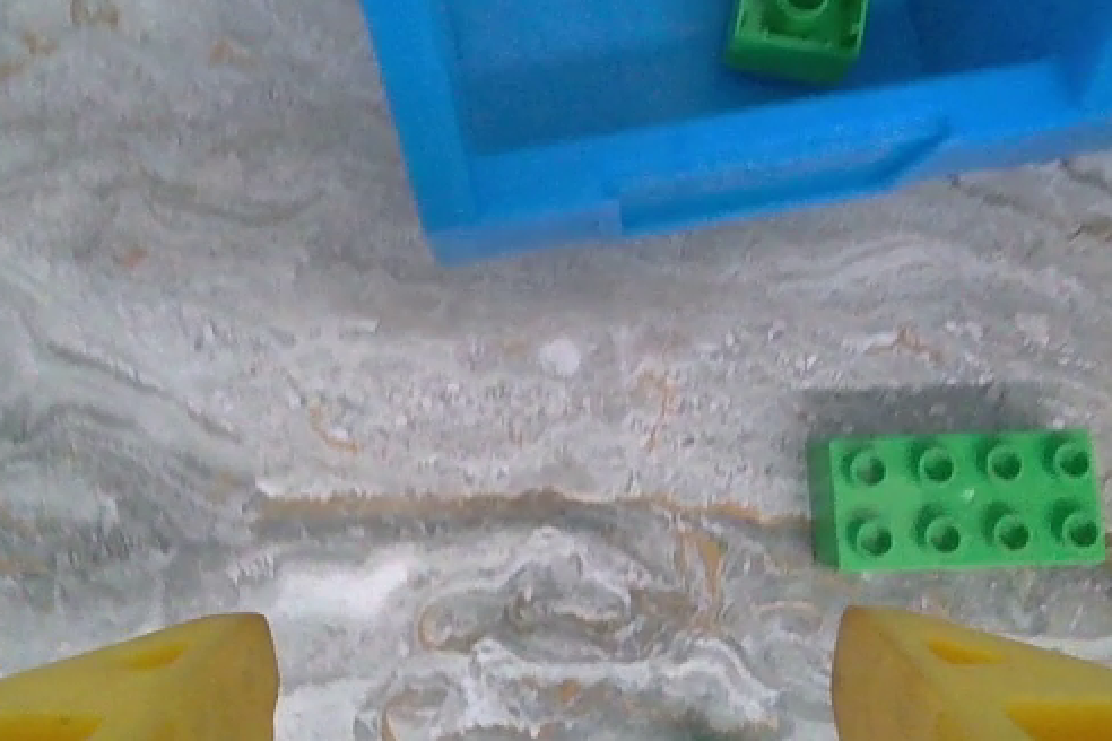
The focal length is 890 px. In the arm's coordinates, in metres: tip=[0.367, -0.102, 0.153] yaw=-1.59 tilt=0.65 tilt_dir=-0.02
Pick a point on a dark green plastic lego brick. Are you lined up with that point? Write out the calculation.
Dark green plastic lego brick: at (930, 500)
Going straight down, the gripper lands at: (550, 572)
Error right in the image ≈ 0.090 m
Error up in the image ≈ 0.017 m
Image right, in the arm's axes = (cos(yaw), sin(yaw)) = (cos(-1.59), sin(-1.59)) = (-0.019, -1.000)
Image up, in the arm's axes = (-sin(yaw), cos(yaw)) = (1.000, -0.019)
Move = error right · image right + error up · image up = 0.090 · (-0.019, -1.000) + 0.017 · (1.000, -0.019) = (0.015, -0.090) m
New position = tip + move = (0.367, -0.102) + (0.015, -0.090) = (0.382, -0.192) m
Distance to move = √(0.015² + (-0.090)²) = 0.091 m
Lined up (within 0.02 m)? 0.091 ≥ 0.02, so no
